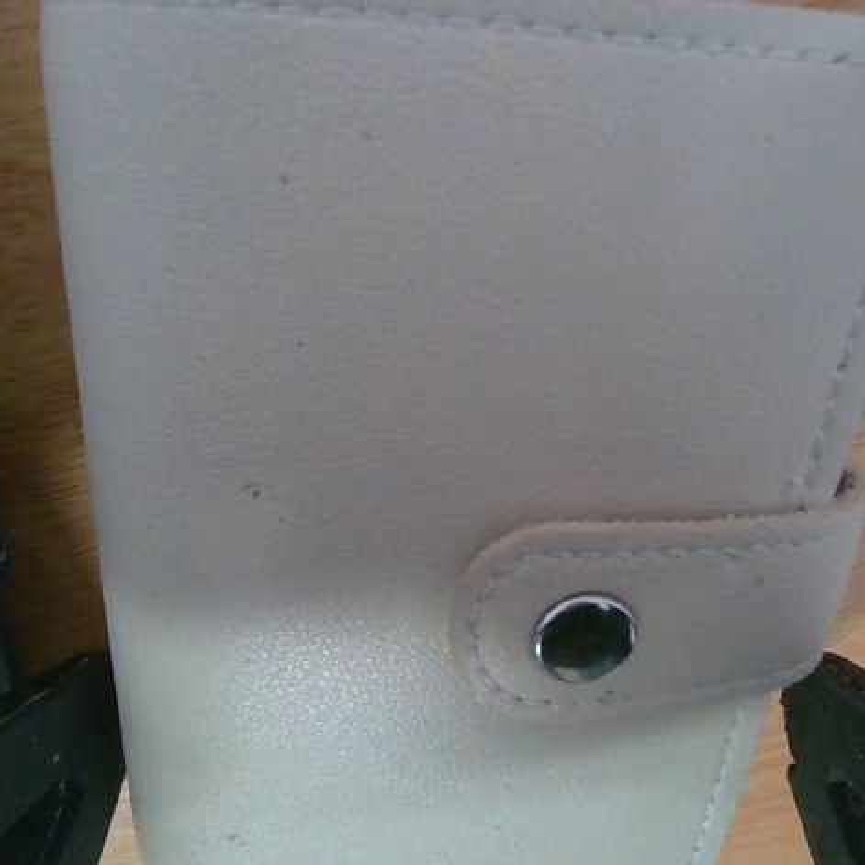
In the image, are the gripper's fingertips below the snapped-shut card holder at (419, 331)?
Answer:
Yes.
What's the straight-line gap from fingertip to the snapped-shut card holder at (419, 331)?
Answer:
0.057 m.
